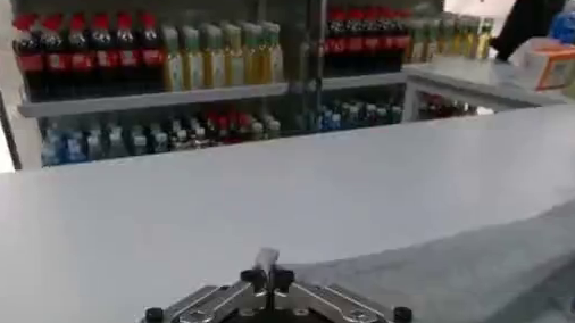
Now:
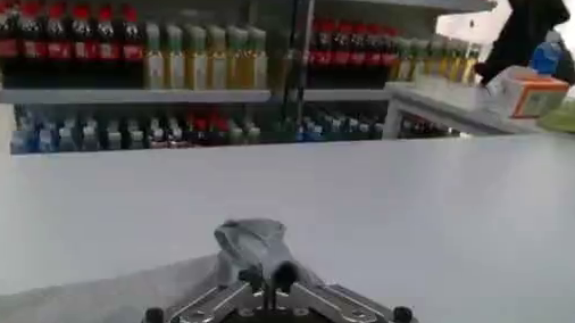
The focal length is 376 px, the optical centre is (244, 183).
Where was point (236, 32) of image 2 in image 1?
[251, 28]
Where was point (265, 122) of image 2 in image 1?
[284, 114]
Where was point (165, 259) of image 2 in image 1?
[248, 246]
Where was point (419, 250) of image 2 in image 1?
[479, 221]
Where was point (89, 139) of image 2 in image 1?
[115, 145]
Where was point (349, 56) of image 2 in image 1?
[362, 42]
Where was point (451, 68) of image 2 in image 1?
[465, 45]
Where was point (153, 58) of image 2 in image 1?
[173, 61]
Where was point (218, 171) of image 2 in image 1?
[269, 163]
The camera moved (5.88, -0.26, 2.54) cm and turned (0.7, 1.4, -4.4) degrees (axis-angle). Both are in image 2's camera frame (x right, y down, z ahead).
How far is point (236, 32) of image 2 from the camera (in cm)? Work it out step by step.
Same point in image 1: (251, 28)
Lens distortion: small
Without the rotation = (251, 28) rotated by (-0.7, -1.4, 4.4) degrees = (253, 34)
Shift in x = 253 − 236 = 17 px
Pixels from centre = 253 − 244 = 9 px
Depth = (focal length × move right − pixels from centre × move ahead) ÷ shift = (376 × 5.88 − 9 × 2.54) ÷ 17 = (2210.88 − 22.86) ÷ 17 = 2188.02 ÷ 17 = 128.7 cm
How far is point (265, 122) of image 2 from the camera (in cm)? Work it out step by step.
Same point in image 1: (284, 114)
Lens distortion: small
Without the rotation = (284, 114) rotated by (-0.7, -1.4, 4.4) degrees = (280, 122)
Shift in x = 280 − 265 = 15 px
Pixels from centre = 280 − 244 = 36 px
Depth = (focal length × move right − pixels from centre × move ahead) ÷ shift = (376 × 5.88 − 36 × 2.54) ÷ 15 = (2210.88 − 91.44) ÷ 15 = 2119.44 ÷ 15 = 141.3 cm
